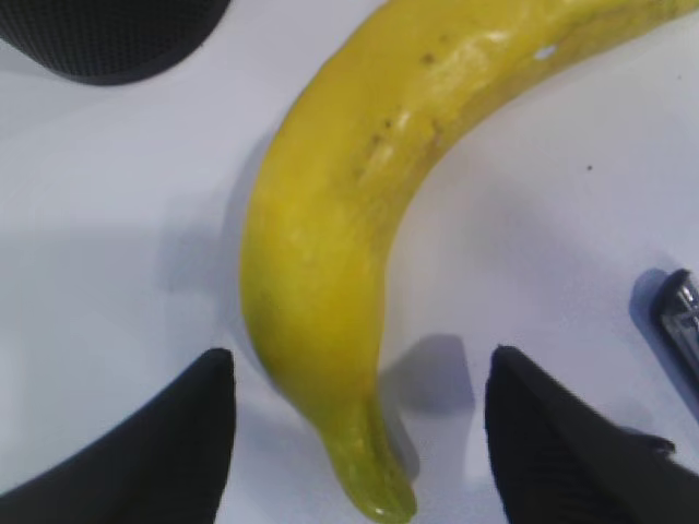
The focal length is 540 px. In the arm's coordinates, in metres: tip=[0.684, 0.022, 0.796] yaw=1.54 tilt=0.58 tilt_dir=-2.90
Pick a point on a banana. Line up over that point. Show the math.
Banana: pixel (350, 229)
Where the gripper would land: (360, 386)
Error right in the image ≈ 0.001 m
Error up in the image ≈ 0.032 m
Image right, in the arm's axes = (cos(yaw), sin(yaw)) = (cos(1.54), sin(1.54)) = (0.031, 1.000)
Image up, in the arm's axes = (-sin(yaw), cos(yaw)) = (-1.000, 0.031)
Move = error right × image right + error up × image up = 0.001 × (0.031, 1.000) + 0.032 × (-1.000, 0.031) = (-0.032, 0.002) m
Target = tip + move = (0.684, 0.022) + (-0.032, 0.002) = (0.652, 0.024) m
Distance to move = √((-0.032)² + 0.002²) = 0.032 m
Already lined up (within 0.02 m)? 0.032 ≥ 0.02, so no
